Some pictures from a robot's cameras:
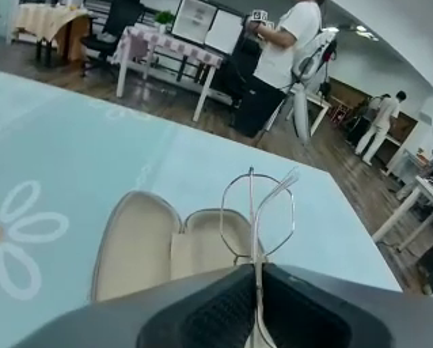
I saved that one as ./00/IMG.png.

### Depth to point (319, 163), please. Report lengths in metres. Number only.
2.65

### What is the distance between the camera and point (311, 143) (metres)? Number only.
3.20

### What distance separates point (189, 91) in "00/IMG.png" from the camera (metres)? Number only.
2.99

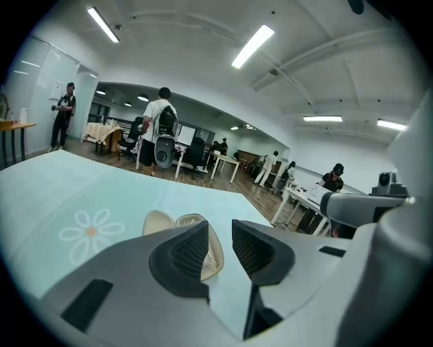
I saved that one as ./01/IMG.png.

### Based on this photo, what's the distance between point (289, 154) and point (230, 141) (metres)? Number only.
3.06

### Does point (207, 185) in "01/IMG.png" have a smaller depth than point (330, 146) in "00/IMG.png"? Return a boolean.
True

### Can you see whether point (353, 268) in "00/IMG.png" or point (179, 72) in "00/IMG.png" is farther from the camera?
point (179, 72) in "00/IMG.png"

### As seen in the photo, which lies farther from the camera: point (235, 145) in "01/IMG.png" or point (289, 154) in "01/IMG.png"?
point (235, 145) in "01/IMG.png"

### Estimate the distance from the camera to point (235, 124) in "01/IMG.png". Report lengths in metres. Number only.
4.99

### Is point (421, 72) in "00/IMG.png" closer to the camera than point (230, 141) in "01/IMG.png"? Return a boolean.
True

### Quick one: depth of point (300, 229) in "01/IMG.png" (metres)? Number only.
1.67

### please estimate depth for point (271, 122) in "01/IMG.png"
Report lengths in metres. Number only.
3.56

